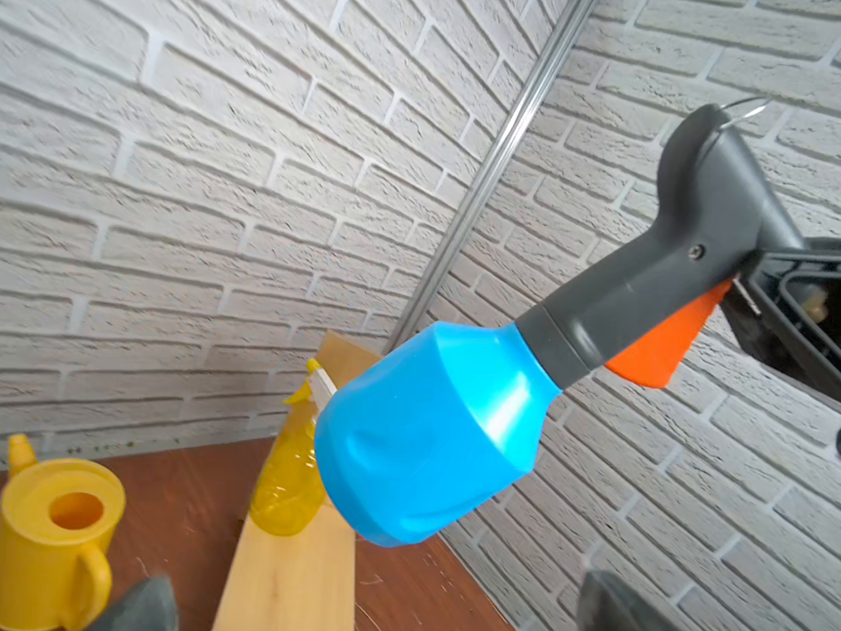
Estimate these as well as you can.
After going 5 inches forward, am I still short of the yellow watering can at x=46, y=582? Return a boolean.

true

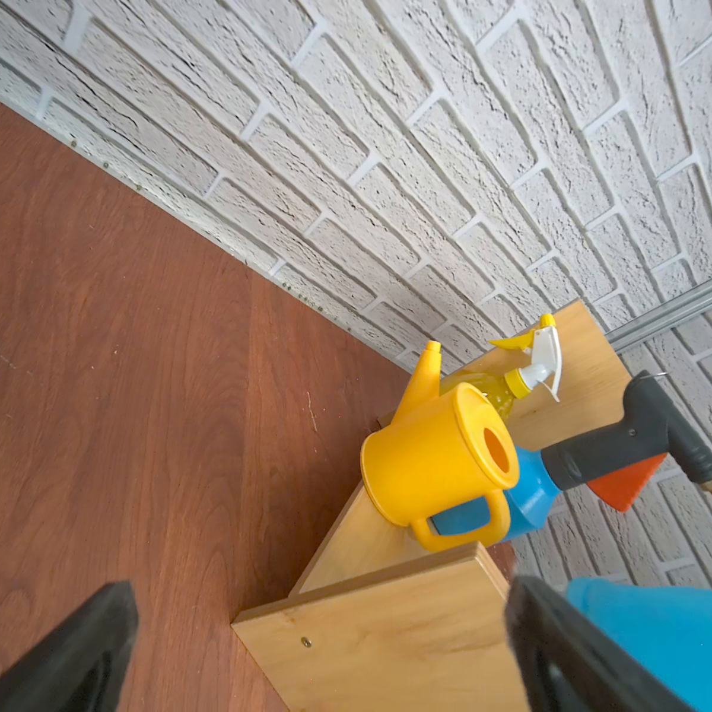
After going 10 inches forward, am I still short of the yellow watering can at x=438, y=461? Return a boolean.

false

